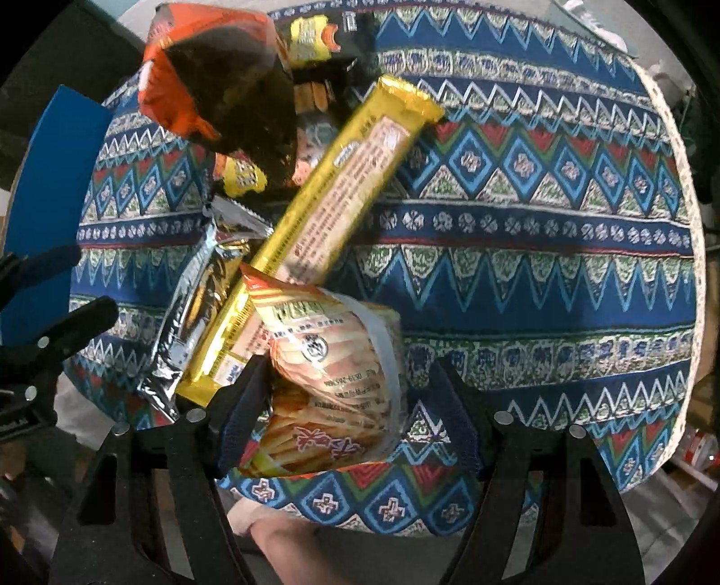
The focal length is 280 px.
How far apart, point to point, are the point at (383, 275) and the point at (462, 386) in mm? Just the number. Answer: 80
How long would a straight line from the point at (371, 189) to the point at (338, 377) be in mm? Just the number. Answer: 84
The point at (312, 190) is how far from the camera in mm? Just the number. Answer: 116
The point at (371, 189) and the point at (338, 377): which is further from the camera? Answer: point at (371, 189)
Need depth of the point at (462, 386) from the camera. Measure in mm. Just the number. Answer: 88
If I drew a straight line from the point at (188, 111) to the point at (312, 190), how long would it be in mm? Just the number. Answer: 66
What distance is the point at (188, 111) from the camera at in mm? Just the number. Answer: 81
